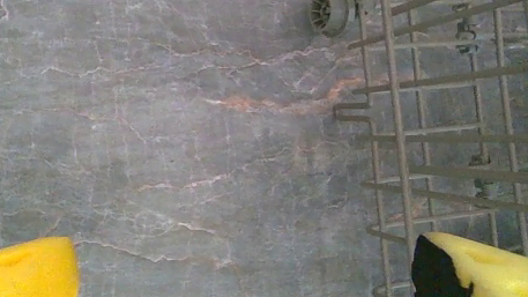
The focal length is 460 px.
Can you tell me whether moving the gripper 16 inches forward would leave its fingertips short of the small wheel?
no
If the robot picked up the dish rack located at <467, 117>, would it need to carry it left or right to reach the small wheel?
left
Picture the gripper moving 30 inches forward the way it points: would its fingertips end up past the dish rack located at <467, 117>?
yes
